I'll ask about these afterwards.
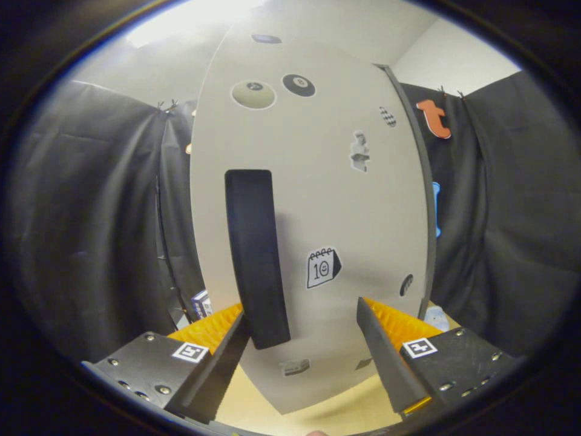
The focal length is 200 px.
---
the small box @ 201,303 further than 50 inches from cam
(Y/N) N
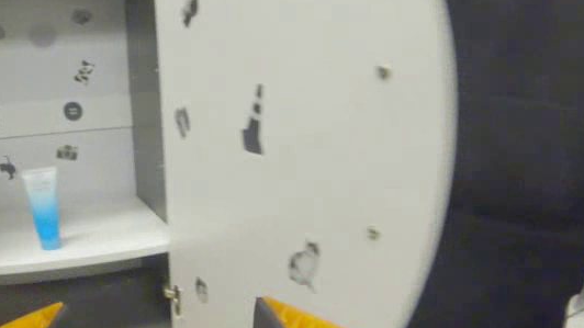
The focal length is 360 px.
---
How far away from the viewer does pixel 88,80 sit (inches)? 23.5 inches
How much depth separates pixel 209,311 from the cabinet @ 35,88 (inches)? 5.6 inches
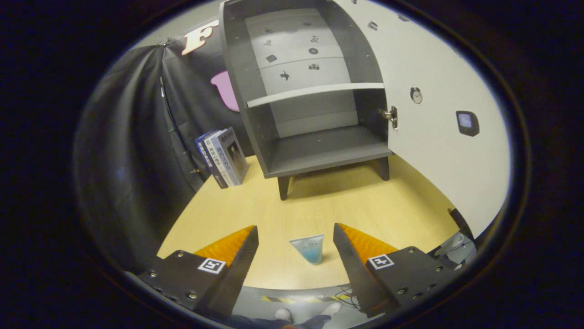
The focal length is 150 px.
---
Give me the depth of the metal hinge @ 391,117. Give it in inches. 11.0 inches
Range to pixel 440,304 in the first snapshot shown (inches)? 31.0 inches
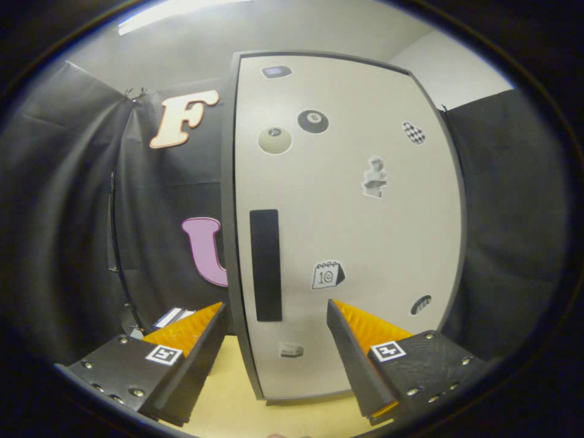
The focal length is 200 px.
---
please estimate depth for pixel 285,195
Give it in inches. 9.1 inches
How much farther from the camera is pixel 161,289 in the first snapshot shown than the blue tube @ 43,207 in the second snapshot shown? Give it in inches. 17.0 inches
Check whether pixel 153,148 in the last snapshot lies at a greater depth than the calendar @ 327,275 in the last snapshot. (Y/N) Y
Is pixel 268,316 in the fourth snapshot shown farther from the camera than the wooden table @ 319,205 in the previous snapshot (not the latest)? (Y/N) N
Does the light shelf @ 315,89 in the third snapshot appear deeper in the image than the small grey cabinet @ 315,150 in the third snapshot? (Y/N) N
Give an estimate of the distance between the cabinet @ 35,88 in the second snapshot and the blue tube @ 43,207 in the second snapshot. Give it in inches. 12.8 inches
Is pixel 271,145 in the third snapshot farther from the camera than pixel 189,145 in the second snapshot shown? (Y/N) Y
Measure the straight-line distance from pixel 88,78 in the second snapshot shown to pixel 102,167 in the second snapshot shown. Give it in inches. 8.4 inches
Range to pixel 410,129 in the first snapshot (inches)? 11.5 inches
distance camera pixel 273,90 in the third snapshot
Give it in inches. 19.9 inches
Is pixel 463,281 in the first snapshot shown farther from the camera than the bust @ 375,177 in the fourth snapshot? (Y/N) Y
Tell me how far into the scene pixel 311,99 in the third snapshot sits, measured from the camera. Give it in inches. 21.1 inches
